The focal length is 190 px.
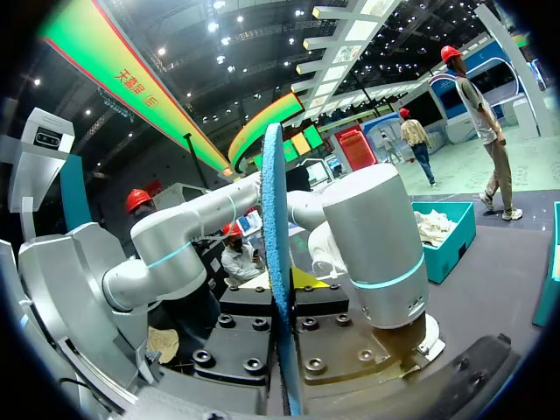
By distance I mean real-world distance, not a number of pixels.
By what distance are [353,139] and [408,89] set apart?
16.944ft

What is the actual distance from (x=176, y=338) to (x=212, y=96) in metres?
7.05

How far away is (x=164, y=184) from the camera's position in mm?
6346

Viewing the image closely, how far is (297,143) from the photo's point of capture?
323.05 inches

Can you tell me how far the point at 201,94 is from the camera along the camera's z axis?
5.35 metres

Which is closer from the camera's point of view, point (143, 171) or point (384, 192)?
point (384, 192)

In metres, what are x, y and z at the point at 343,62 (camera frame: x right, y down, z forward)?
(2.531, -5.907, 5.978)

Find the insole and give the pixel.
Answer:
(275, 254)

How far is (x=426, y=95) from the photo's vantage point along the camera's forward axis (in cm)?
454.1

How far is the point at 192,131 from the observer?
614.5cm

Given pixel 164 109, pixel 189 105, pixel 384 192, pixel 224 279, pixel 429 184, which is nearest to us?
pixel 384 192

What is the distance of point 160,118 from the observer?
476.0cm

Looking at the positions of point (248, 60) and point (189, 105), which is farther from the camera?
point (189, 105)

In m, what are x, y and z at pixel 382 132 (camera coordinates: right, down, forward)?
(4.420, -3.073, 7.055)

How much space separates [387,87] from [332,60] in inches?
151.92

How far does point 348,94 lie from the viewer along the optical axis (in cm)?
782.9

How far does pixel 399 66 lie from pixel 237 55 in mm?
8279

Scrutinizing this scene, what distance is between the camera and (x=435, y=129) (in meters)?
4.81
